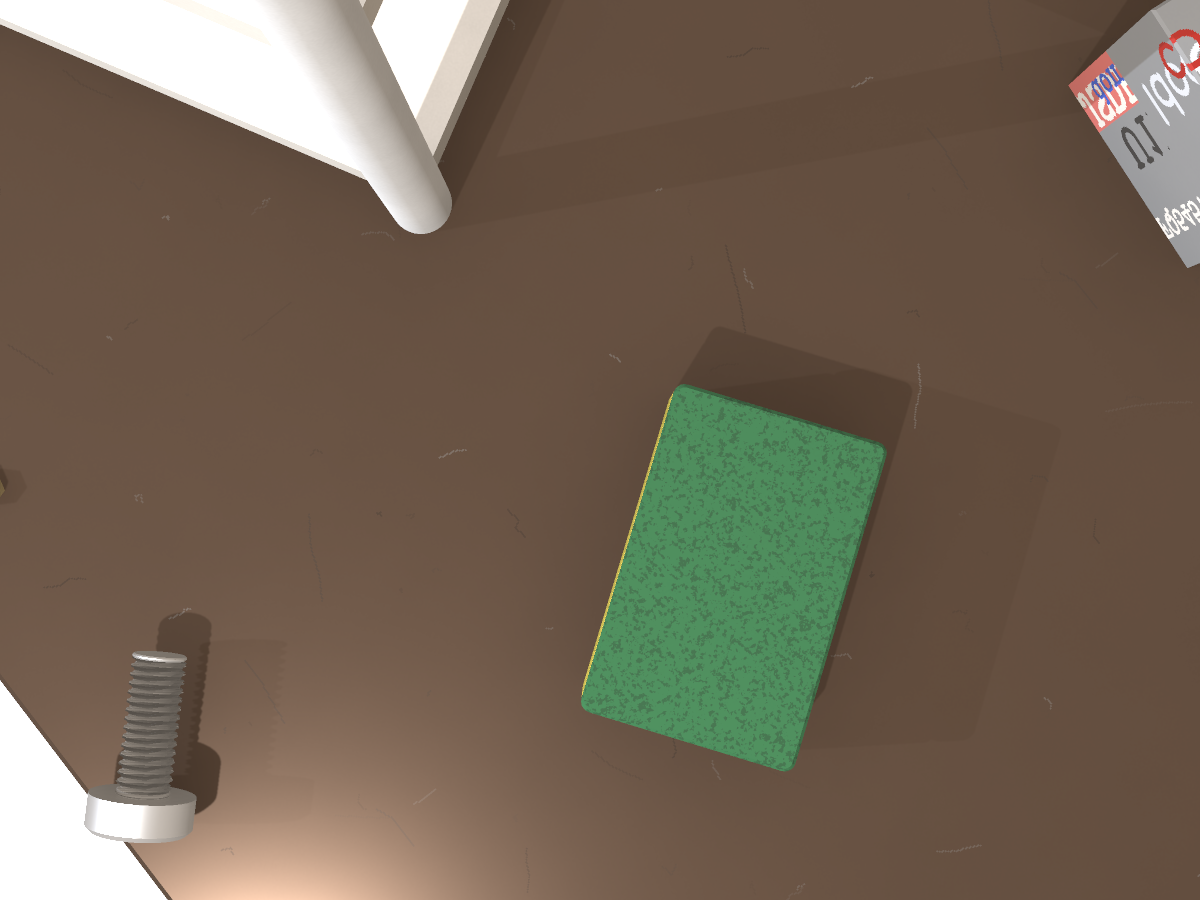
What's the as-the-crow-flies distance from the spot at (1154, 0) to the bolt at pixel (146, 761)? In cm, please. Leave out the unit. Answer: 37.6
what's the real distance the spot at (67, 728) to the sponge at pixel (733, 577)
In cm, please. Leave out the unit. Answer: 20.5
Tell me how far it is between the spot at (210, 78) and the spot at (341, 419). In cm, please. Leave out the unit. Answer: 10.8
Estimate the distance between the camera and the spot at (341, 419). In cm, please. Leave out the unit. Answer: 46.9
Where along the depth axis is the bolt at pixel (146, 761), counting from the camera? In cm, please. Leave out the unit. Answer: 44.5
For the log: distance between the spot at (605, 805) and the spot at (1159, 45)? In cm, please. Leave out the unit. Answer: 26.3
